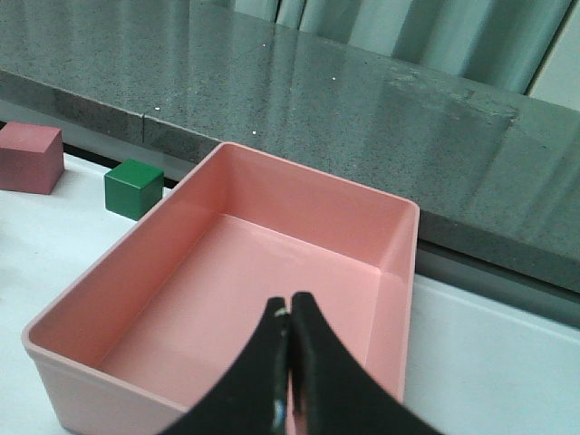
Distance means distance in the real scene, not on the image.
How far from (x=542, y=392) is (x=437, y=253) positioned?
177 millimetres

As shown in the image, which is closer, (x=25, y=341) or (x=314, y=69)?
(x=25, y=341)

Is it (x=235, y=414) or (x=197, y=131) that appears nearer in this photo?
(x=235, y=414)

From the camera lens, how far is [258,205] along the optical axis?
1.816ft

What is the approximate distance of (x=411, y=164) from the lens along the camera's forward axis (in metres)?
0.602

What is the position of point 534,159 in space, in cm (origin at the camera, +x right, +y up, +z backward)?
(39.1, 7.4, -71.3)

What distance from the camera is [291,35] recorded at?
1.017 meters

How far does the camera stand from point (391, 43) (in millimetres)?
1047

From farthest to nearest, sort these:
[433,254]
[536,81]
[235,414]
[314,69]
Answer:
[536,81] > [314,69] > [433,254] > [235,414]

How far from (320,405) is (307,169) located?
44.9cm

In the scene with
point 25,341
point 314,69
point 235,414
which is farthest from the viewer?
point 314,69

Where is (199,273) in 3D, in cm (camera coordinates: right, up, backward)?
(-9.4, -7.1, -48.0)

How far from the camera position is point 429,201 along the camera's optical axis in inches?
20.83

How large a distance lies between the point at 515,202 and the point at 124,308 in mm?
479

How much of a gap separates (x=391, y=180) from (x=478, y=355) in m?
0.217

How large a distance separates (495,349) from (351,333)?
164 mm

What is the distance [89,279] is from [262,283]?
20.2 centimetres

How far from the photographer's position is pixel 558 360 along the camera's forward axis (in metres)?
0.495

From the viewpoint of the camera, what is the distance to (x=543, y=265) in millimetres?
504

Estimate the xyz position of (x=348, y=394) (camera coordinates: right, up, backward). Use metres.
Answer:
(0.010, -0.029, -0.070)

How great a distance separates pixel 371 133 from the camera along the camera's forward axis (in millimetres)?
661

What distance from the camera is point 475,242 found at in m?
0.512

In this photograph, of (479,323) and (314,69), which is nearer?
(479,323)
